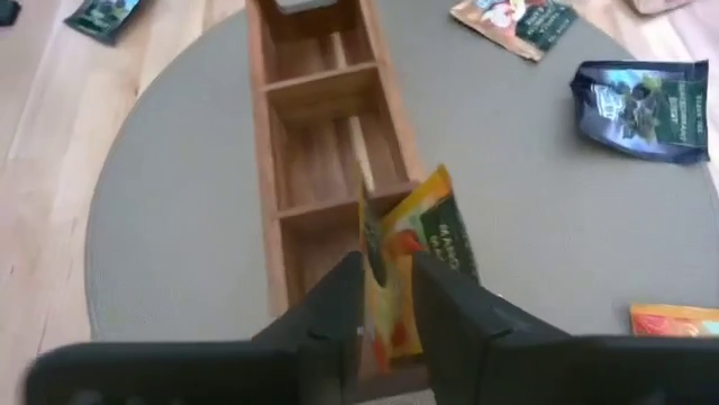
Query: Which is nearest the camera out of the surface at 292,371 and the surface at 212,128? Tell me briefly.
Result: The surface at 292,371, I think.
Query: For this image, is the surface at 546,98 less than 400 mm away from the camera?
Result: yep
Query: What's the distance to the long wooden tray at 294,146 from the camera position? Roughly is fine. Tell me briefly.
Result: Roughly 230 mm from the viewpoint.
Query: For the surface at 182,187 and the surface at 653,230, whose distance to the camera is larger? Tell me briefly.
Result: The surface at 182,187, it's more distant.
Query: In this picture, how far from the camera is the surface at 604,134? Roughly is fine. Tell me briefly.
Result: 213 mm.
